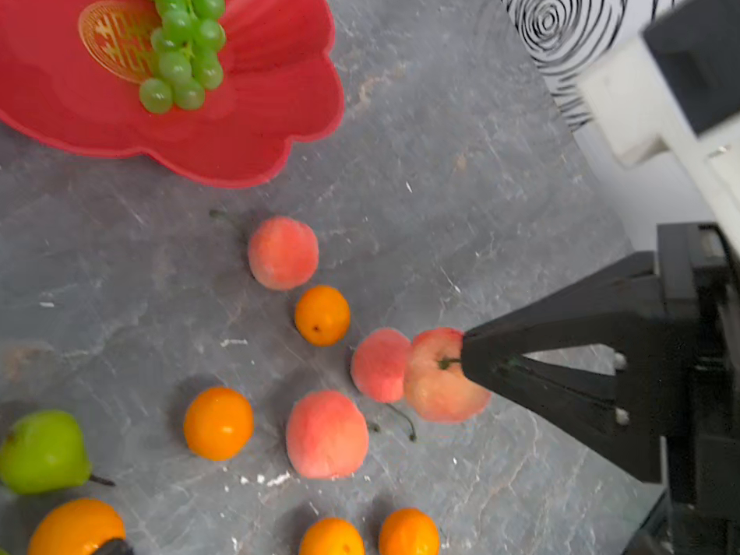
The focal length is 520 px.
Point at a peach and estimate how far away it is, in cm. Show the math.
Location: (328, 425)
Opposite edges: (286, 435), (368, 435)
Size in the image = 368 - 286 = 82 px
Real size ≈ 4.2 cm
Distance = focal length × real size / size in the image = 520 × 4.2 / 82 = 26.6 cm
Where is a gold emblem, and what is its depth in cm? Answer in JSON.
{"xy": [115, 26], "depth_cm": 33.0}
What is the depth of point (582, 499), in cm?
41.3
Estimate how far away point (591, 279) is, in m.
0.198
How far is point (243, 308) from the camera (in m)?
0.308
